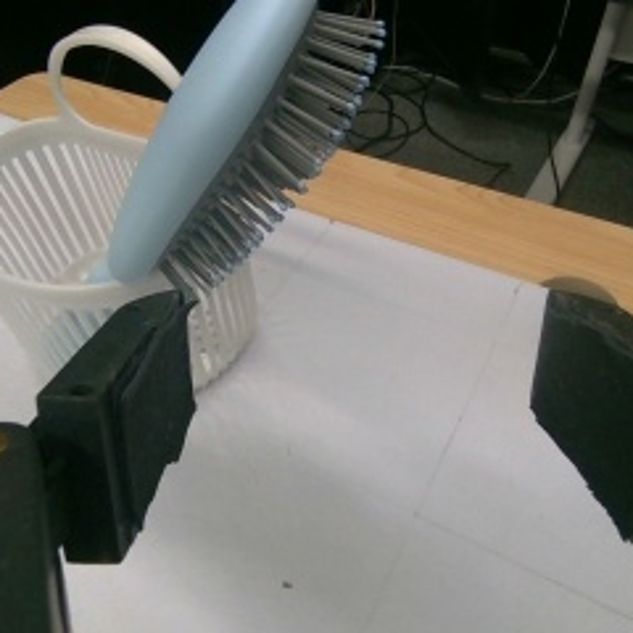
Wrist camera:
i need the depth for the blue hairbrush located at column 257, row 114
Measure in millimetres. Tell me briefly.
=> Close to 133mm.
